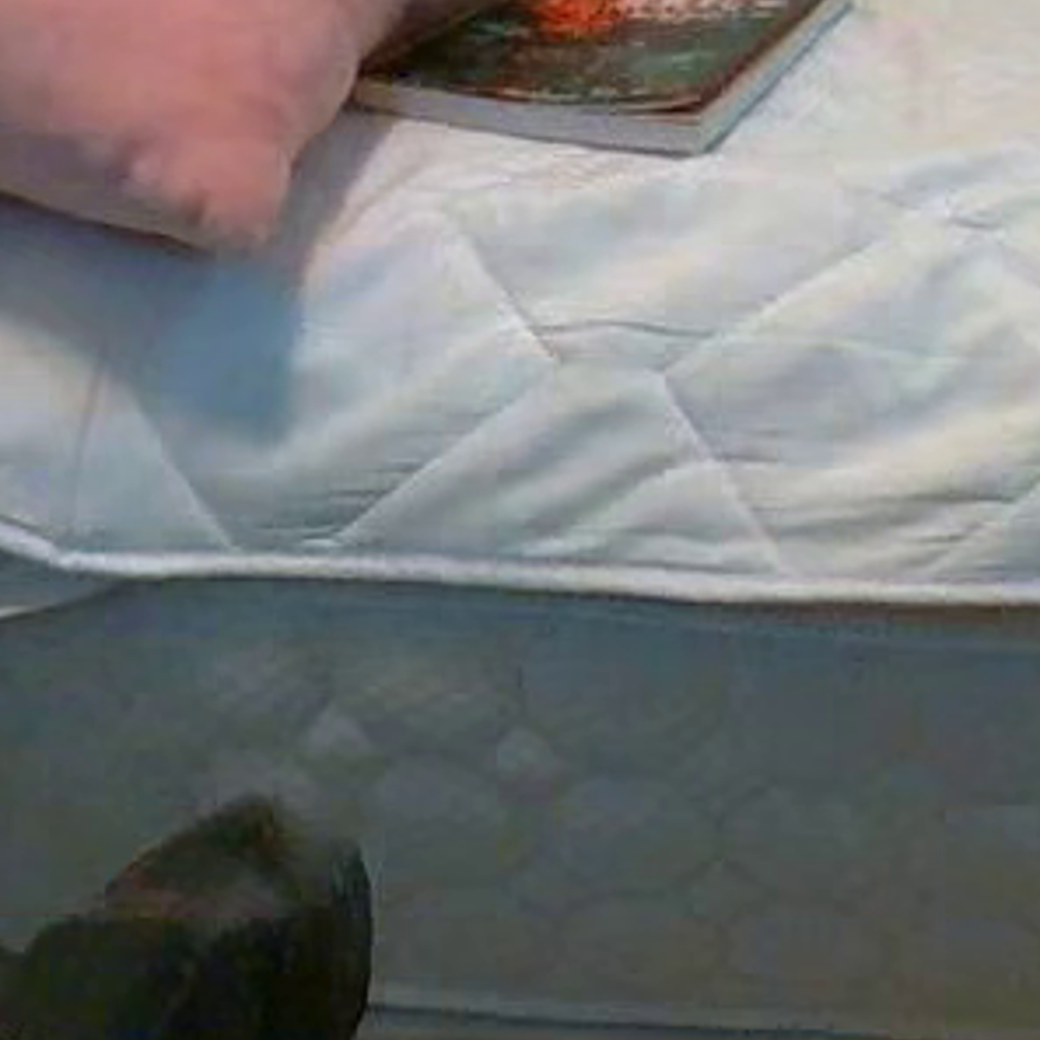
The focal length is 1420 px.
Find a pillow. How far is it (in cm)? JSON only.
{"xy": [134, 68], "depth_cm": 42.8}
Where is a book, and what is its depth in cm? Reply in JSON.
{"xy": [625, 50], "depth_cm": 57.4}
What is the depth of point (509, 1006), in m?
0.627
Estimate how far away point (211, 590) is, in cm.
48.1
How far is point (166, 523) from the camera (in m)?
0.470
